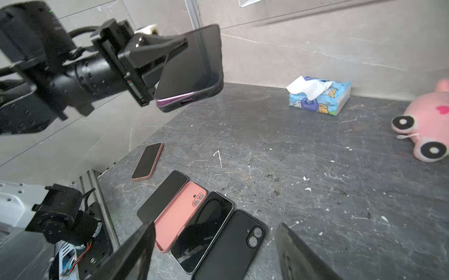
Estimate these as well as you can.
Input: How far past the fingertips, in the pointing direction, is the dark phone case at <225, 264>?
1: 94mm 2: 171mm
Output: 1
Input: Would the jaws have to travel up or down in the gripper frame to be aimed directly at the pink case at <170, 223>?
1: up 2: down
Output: 2
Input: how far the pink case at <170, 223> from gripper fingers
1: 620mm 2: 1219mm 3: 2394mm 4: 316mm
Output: 4
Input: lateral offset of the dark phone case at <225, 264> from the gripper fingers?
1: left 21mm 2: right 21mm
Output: 2
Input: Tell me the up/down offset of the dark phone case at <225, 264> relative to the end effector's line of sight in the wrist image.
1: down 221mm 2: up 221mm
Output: 1
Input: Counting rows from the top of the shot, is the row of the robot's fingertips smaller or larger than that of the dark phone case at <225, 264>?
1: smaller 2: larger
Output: 1
